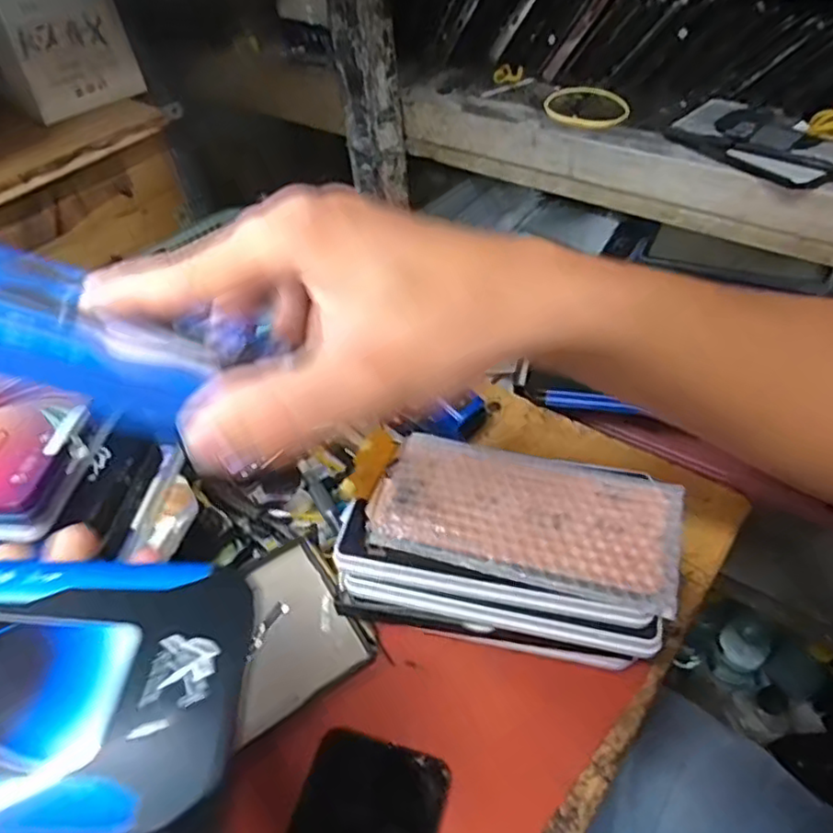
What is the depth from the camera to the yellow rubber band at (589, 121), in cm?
40.9
